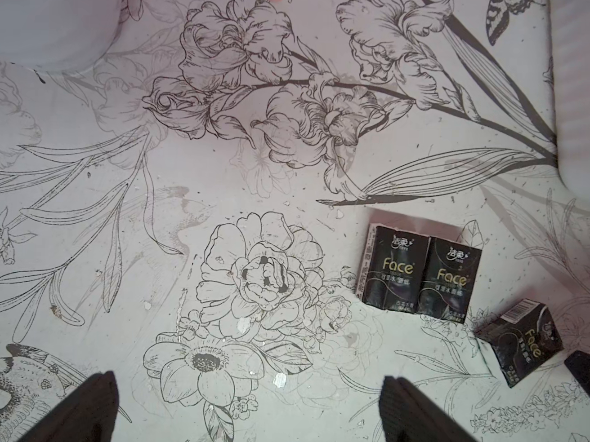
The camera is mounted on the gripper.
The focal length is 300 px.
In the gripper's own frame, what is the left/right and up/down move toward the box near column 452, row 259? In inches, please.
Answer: The alignment correction needed for the box near column 452, row 259 in the gripper frame is 6.4 inches to the right and 2.0 inches down.
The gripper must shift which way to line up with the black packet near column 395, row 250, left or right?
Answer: With respect to the fingers, the black packet near column 395, row 250 is located on the right.
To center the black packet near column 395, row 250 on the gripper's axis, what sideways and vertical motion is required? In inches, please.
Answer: To center the black packet near column 395, row 250 on the tool axis, the gripper moves 4.5 inches to the right and 1.6 inches down.
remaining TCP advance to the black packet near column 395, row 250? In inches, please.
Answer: The approach depth from the fingertips to the black packet near column 395, row 250 is about 5.7 inches.
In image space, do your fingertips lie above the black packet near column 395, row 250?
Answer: No.
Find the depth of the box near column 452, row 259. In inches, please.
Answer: The box near column 452, row 259 has a depth from the camera of 9.8 inches.
